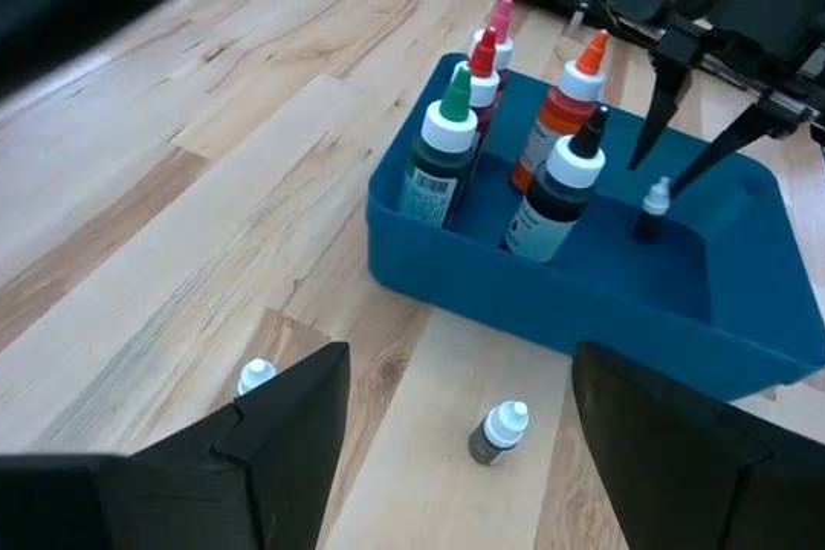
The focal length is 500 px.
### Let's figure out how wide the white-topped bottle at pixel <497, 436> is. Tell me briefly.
1.8 cm wide.

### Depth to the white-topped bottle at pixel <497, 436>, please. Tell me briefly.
About 22.9 cm from the camera.

